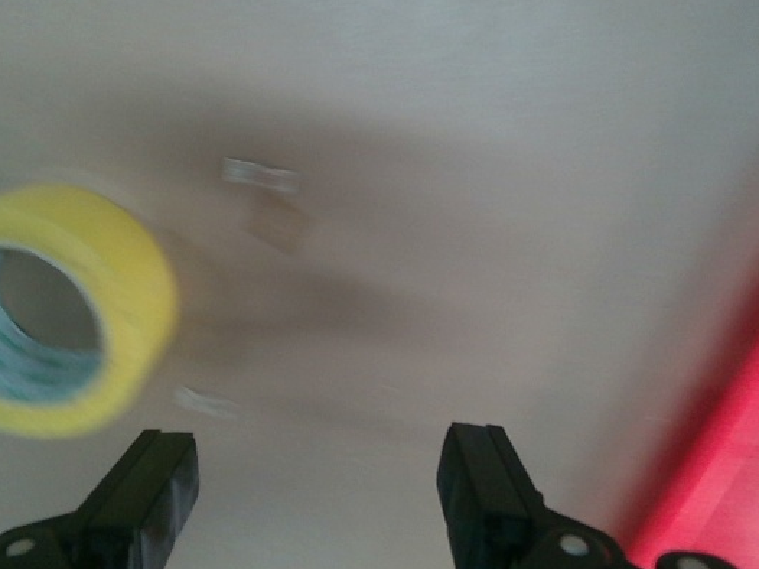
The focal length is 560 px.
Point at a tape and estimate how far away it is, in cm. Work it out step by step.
Location: (13, 383)
Edges: (35, 187), (35, 436)
Span in the image = 436 - 187 = 249 px
Actual span ≈ 11.5 cm
Depth = focal length * actual span / span in the image = 560 * 11.5 / 249 = 25.9 cm
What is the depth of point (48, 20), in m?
0.244
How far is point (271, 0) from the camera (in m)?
0.241
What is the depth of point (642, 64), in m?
0.248
